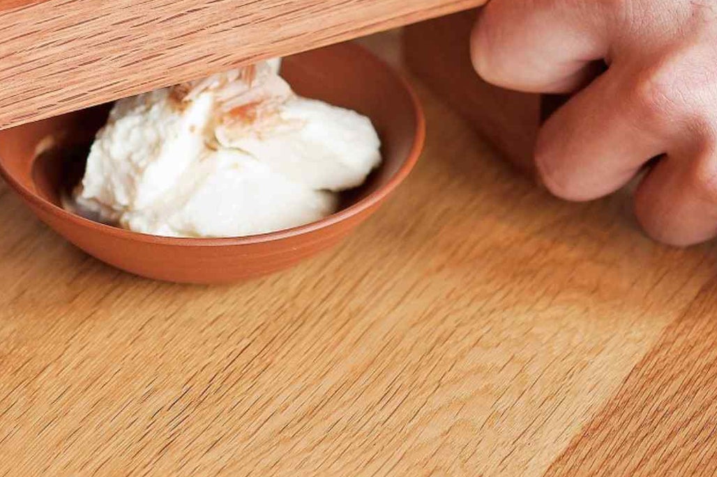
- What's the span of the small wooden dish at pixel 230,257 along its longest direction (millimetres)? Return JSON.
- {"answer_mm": 86}
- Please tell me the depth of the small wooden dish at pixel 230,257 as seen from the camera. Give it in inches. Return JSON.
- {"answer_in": 24.1}
